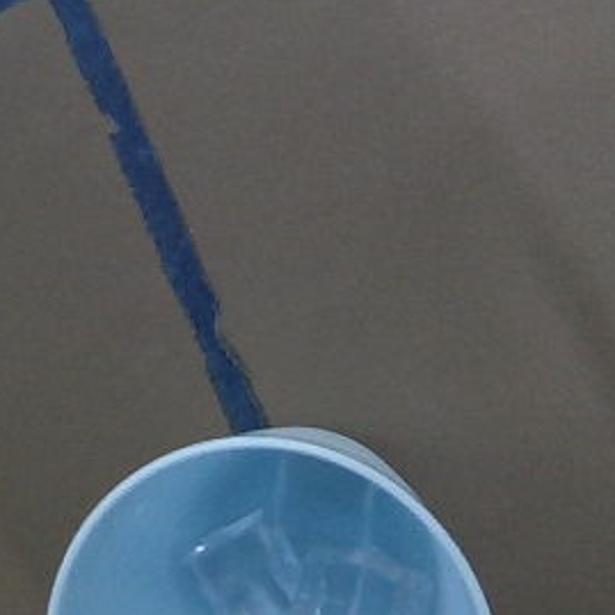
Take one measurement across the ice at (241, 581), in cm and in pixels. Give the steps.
True span: about 2.3 cm
Endpoints: (203, 596), (295, 561)
Span in pixels = sqrt((295 - 203)^2 + (596 - 561)^2) = 98 px
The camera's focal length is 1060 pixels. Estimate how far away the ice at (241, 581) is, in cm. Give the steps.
Depth = focal length * true span / span in pixels = 1060 * 2.3 / 98 = 24.9 cm
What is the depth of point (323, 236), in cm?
25.6
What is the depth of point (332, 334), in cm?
25.6
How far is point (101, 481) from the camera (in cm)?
26.9
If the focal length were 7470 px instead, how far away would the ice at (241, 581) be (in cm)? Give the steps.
Depth = focal length * true span / span in pixels = 7470 * 2.3 / 98 = 175.3 cm
